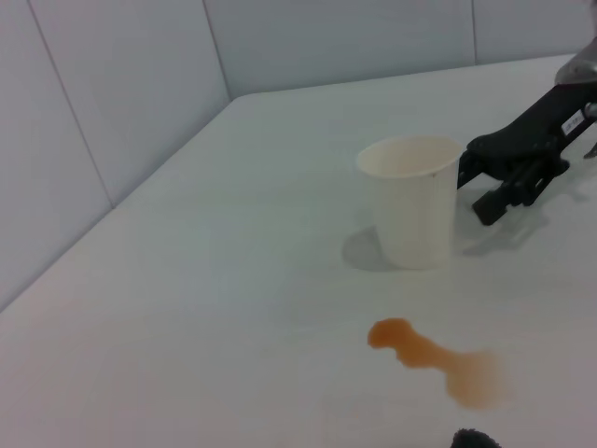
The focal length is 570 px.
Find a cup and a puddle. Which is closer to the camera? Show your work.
Cup: pixel (412, 198), depth ≈ 37.2 cm
Puddle: pixel (438, 358), depth ≈ 33.1 cm
Depths: 33.1 < 37.2
Closer: puddle
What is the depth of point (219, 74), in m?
0.880
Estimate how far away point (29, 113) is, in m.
0.512
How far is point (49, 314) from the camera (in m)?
0.448
